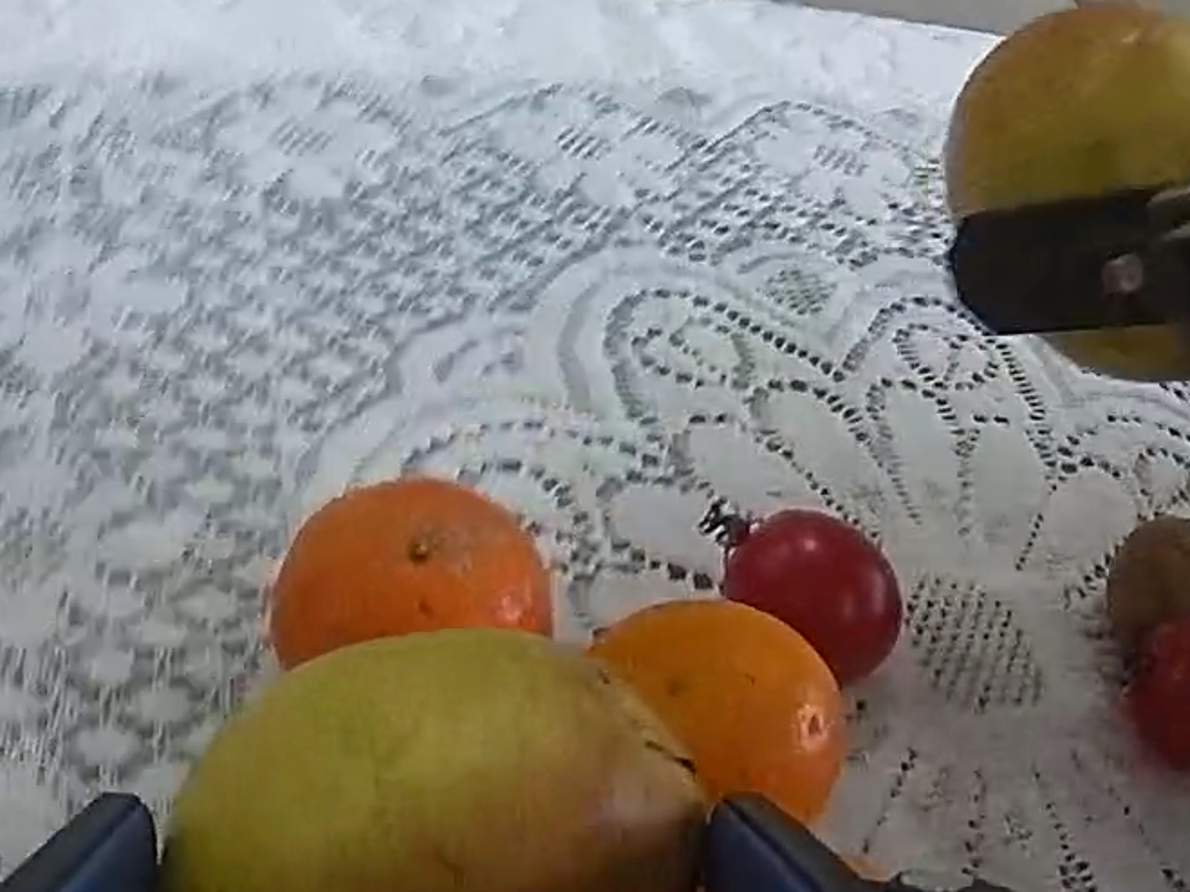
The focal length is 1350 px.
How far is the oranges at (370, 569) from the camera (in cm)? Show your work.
Real size ≈ 4.1 cm
Endpoints: (273, 582), (538, 548)
Size in the image = √((538 - 273)² + (582 - 548)²) = 267 px
Distance from the camera = focal length × real size / size in the image = 1350 × 4.1 / 267 = 20.7 cm
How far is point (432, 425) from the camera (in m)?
0.274
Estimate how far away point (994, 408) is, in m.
0.305
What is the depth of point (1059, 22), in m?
0.186
